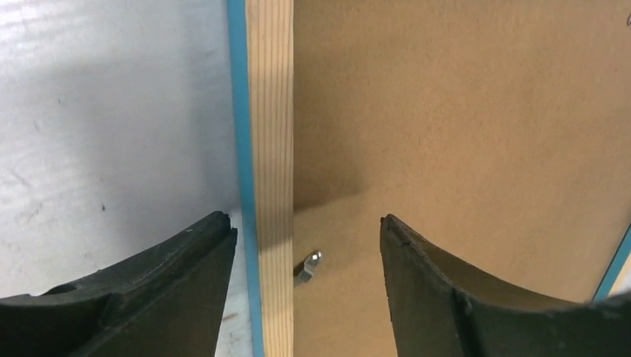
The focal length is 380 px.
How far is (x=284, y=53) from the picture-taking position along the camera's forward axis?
11.8cm

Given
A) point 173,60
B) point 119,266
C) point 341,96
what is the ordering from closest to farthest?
point 119,266 → point 173,60 → point 341,96

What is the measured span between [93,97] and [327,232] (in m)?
0.105

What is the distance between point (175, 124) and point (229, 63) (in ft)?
0.091

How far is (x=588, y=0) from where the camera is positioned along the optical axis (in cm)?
17.7

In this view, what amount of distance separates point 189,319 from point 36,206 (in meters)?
0.066

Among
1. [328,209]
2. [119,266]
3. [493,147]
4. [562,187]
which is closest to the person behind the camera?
[119,266]

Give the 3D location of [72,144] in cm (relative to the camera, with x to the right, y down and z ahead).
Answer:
(-7.6, -1.0, 11.7)

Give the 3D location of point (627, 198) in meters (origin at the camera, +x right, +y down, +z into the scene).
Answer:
(0.245, 0.016, 0.290)

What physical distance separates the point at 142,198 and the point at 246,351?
10.6 cm

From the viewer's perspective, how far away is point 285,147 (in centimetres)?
13.4

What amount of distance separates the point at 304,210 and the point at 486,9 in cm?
11.2

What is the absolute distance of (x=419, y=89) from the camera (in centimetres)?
15.7

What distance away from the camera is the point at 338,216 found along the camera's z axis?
6.64 inches

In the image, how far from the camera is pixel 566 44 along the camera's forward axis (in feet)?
0.600

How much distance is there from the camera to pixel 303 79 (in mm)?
132

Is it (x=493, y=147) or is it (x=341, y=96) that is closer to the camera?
(x=341, y=96)

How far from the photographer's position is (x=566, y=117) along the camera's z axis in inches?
8.22

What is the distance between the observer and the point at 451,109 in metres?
0.170

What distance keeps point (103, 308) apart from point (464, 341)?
61 mm

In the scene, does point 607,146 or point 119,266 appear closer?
point 119,266

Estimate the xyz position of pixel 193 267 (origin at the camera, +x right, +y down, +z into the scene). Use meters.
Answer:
(-0.034, 0.025, 0.105)

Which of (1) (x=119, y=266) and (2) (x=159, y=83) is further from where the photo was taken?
(2) (x=159, y=83)
